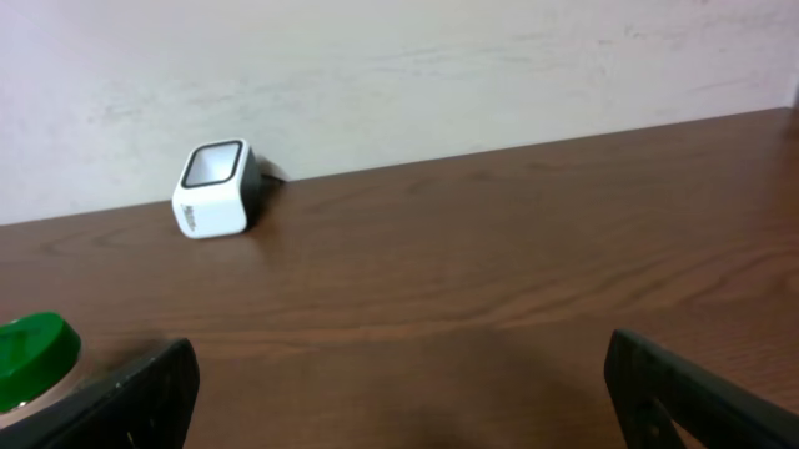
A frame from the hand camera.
the green-lidded jar lateral side: left
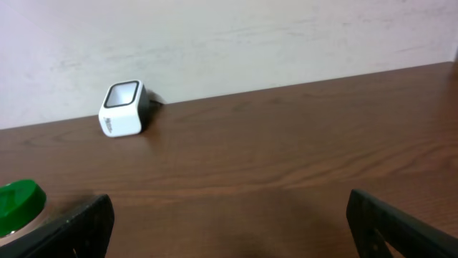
the green-lidded jar lateral side: left
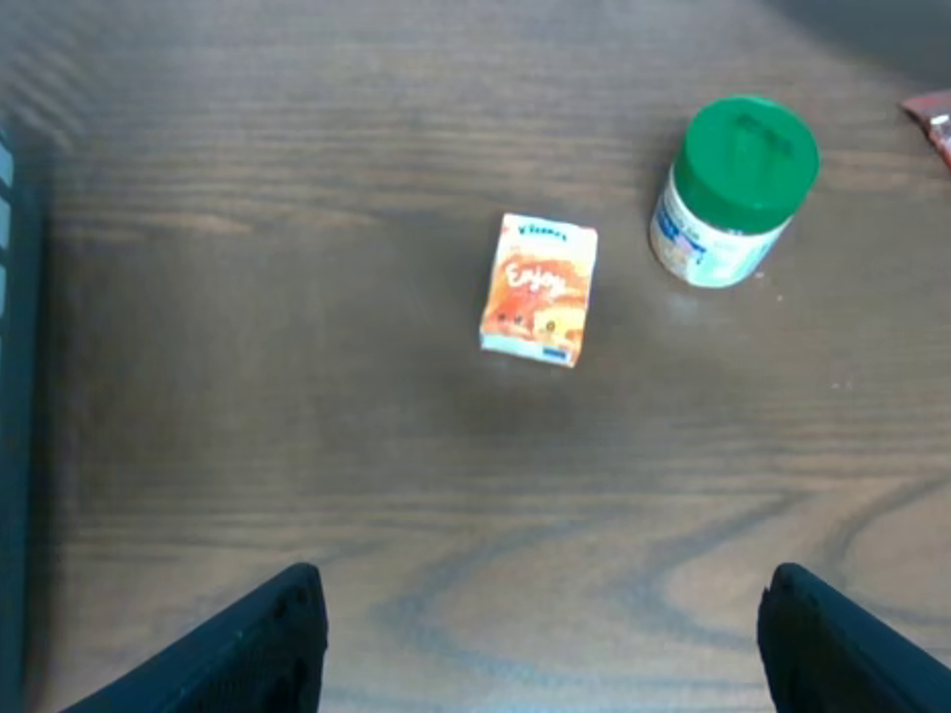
the green-lidded jar lateral side: right
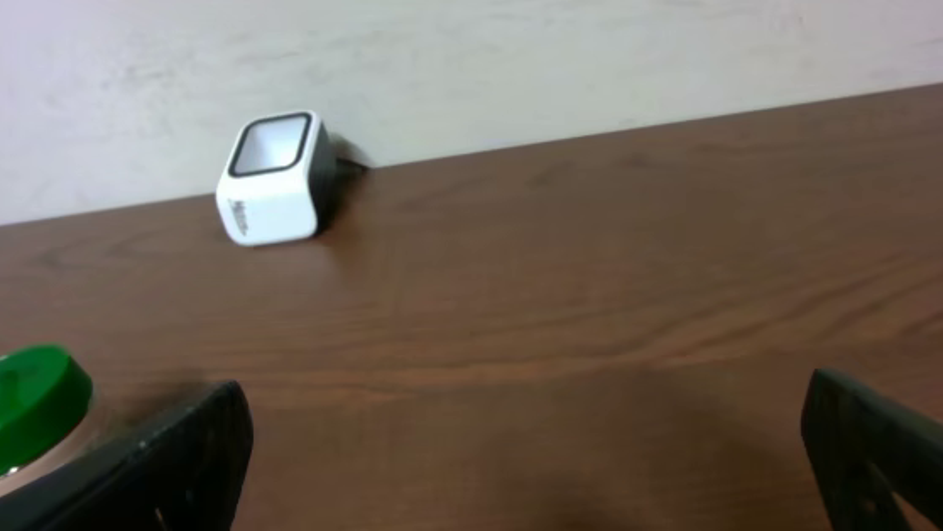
the green-lidded jar lateral side: left
